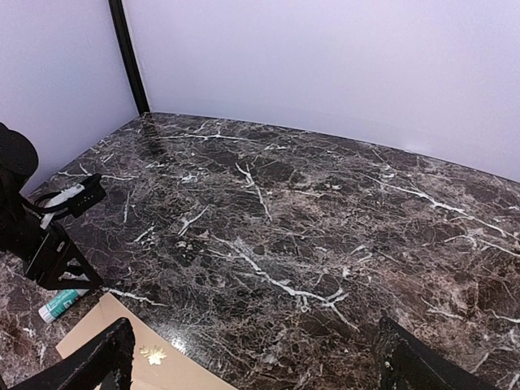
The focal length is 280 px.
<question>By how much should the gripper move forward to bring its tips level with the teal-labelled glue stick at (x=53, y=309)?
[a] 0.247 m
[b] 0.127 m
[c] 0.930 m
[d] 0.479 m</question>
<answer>[b] 0.127 m</answer>
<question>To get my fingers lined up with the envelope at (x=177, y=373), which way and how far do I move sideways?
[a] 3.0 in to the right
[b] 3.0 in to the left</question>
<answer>[b] 3.0 in to the left</answer>
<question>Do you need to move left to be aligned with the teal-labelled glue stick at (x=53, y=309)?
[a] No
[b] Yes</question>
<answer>[b] Yes</answer>
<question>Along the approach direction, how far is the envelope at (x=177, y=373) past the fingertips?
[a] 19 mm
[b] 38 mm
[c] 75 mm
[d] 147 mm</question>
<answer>[c] 75 mm</answer>
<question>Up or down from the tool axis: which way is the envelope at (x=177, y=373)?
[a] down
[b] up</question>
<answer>[a] down</answer>
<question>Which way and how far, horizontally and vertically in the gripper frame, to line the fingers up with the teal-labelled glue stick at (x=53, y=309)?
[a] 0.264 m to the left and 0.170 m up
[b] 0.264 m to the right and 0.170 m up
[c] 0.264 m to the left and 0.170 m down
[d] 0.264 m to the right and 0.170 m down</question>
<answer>[c] 0.264 m to the left and 0.170 m down</answer>
